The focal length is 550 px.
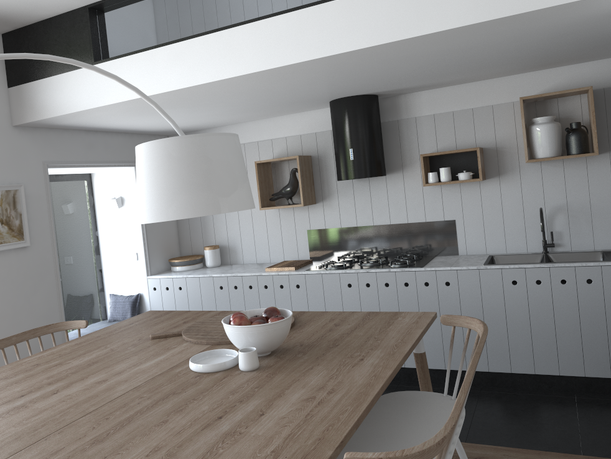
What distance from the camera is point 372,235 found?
4960 mm

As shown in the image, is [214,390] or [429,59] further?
[429,59]

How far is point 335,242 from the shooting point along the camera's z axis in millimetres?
5104

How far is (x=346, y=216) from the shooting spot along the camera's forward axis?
504 centimetres

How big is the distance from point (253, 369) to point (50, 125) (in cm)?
299

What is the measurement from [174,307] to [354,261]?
178 centimetres

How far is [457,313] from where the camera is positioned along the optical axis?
4181 millimetres

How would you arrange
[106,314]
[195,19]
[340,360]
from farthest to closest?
[106,314]
[195,19]
[340,360]

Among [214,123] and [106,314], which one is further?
[106,314]

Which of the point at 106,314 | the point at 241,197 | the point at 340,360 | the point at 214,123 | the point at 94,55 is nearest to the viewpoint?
the point at 241,197

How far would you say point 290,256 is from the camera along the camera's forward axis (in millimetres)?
5308

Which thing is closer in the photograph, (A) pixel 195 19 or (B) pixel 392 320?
(B) pixel 392 320

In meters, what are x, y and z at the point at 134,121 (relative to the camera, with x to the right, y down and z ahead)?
(-1.43, -0.90, 4.48)

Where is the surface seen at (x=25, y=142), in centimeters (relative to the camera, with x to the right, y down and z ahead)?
(-216, -67, 409)

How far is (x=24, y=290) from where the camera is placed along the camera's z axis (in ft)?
13.2

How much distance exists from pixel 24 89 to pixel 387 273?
10.1 ft

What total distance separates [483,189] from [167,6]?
111 inches

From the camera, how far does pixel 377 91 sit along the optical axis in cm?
441

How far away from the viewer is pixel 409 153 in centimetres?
474

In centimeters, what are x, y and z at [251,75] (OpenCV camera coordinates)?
(-32, -92, 322)

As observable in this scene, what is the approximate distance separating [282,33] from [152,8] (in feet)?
3.35

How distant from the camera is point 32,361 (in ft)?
8.73

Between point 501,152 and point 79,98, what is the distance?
10.6 ft
